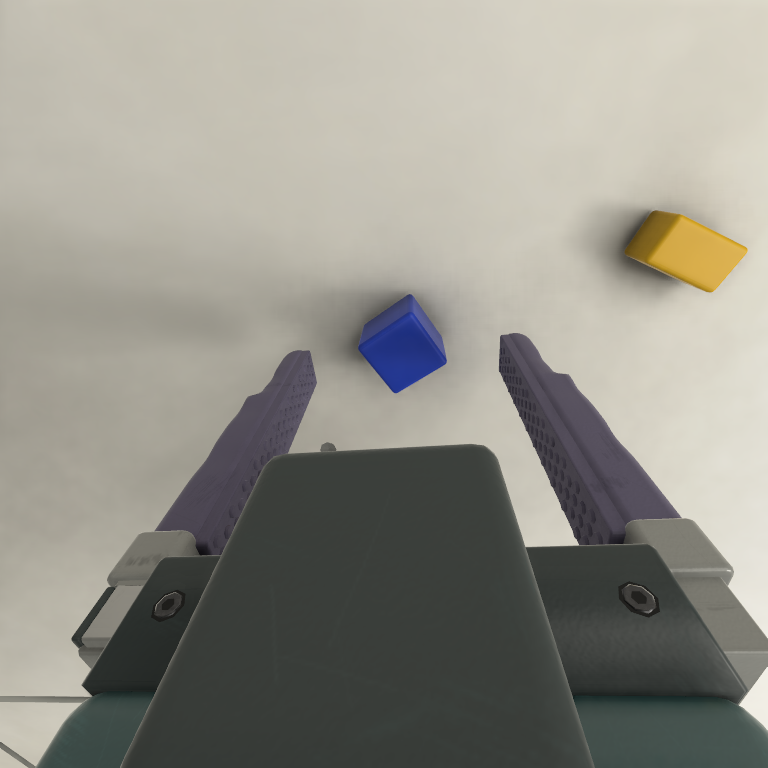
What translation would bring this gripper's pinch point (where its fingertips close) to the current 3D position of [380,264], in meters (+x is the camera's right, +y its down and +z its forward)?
(-0.011, -0.046, 0.013)

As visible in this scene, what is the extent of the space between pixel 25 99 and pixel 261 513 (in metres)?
0.218

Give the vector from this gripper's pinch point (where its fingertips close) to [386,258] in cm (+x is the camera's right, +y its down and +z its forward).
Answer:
(-0.8, -4.8, 1.2)

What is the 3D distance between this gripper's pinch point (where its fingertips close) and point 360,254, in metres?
0.055

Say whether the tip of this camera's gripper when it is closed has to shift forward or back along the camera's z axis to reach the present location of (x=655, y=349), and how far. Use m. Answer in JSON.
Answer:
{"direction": "forward", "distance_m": 0.027}

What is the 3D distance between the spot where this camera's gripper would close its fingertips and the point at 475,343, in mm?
50

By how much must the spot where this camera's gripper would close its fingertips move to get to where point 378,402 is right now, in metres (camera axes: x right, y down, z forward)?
(-0.012, 0.021, 0.051)

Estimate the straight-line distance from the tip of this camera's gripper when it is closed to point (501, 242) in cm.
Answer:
7.0

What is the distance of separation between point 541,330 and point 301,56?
0.508ft

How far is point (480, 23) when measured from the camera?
13.8 cm

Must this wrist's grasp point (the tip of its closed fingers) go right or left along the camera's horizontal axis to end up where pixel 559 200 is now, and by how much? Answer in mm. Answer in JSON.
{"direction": "right", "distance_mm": 66}

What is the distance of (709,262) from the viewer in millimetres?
155

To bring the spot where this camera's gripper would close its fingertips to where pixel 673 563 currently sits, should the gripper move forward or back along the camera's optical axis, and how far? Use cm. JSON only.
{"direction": "back", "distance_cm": 10.4}

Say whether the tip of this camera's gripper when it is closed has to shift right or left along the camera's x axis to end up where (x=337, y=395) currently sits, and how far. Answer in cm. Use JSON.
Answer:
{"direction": "left", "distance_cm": 3.5}

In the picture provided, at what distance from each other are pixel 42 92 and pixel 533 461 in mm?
294

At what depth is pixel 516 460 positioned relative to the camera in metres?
0.235

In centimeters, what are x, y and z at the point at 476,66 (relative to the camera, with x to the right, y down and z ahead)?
(3.5, -11.9, 14.4)

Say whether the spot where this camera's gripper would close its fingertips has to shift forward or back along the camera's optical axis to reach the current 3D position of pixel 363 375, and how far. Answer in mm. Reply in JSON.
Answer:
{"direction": "forward", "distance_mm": 43}

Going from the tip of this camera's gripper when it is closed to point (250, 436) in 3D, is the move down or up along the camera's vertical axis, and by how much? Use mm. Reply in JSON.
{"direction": "down", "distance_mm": 26}

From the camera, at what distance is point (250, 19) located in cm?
14.1
